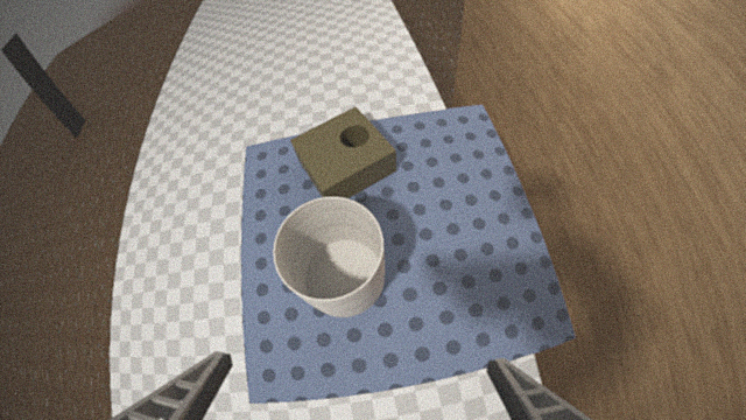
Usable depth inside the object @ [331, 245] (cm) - 9.0 centimeters
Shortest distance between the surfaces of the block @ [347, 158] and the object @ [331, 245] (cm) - 4.2 centimeters
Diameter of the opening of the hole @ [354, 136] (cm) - 3.6 centimeters
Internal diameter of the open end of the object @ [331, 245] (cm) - 9.2 centimeters
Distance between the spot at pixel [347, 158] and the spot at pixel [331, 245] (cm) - 10.2 centimeters
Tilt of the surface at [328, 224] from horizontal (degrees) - 88 deg
